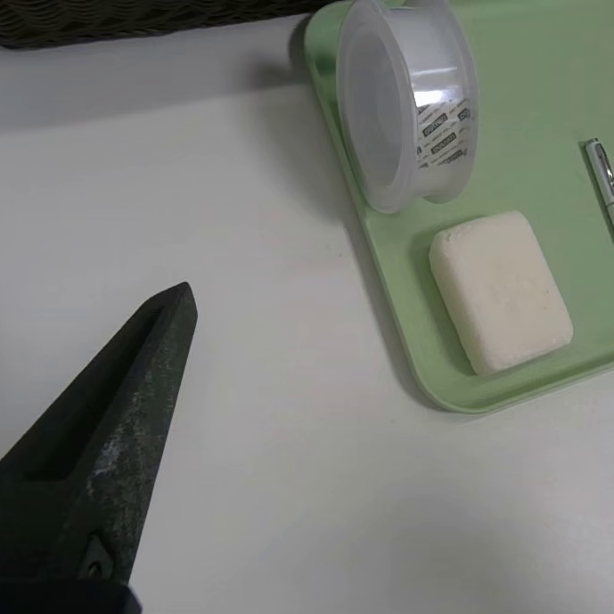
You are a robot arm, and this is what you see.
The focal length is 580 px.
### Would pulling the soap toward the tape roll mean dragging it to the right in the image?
No.

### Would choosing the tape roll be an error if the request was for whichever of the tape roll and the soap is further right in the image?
Yes.

